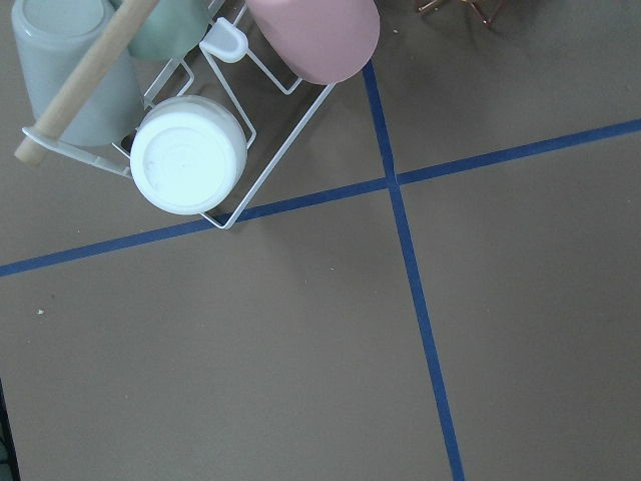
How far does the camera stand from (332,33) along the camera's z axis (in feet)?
0.964

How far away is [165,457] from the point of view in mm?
423

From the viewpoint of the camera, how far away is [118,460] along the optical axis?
0.427 metres

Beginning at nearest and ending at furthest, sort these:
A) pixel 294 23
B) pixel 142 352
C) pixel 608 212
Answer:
pixel 294 23 < pixel 608 212 < pixel 142 352

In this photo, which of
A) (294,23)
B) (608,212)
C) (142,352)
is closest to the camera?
(294,23)

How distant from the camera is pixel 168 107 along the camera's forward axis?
10.47 inches

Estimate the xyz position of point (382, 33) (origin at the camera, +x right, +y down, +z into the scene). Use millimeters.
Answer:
(54, -184, 408)

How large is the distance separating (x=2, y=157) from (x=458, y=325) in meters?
0.449

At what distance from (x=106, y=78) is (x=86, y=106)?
0.076ft

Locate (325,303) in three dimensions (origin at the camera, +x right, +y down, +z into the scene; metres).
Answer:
(0.004, 0.053, 0.411)

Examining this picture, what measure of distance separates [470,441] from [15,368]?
0.421m

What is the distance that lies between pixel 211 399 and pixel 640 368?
36.7 centimetres

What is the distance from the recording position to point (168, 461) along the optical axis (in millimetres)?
423

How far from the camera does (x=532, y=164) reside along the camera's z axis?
394 millimetres

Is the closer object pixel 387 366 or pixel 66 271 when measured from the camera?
pixel 387 366

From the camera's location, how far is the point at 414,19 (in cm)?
40.5

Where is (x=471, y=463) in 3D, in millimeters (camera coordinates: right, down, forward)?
(128, 188, 397)

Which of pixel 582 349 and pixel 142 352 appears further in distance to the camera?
pixel 142 352

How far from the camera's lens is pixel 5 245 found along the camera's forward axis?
0.440 m

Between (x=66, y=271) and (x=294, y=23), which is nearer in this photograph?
(x=294, y=23)

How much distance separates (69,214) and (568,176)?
0.446 meters

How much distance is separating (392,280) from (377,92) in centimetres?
16.4

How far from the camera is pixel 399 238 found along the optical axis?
15.94 inches
